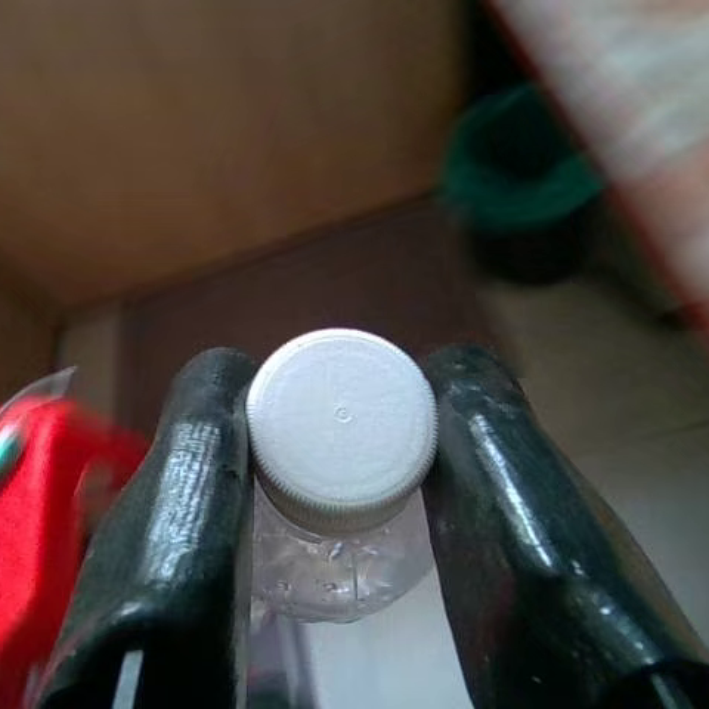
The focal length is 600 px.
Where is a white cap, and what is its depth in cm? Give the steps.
Location: (340, 405)
Opposite edges: (327, 330), (360, 528)
Size in the image = sqrt((360 - 327)^2 + (528 - 330)^2) = 201 px
Real size ≈ 2.8 cm
Distance from the camera = focal length * real size / size in the image = 600 * 2.8 / 201 = 8.4 cm
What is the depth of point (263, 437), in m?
0.081
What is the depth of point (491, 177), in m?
1.017
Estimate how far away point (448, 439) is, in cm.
7.8
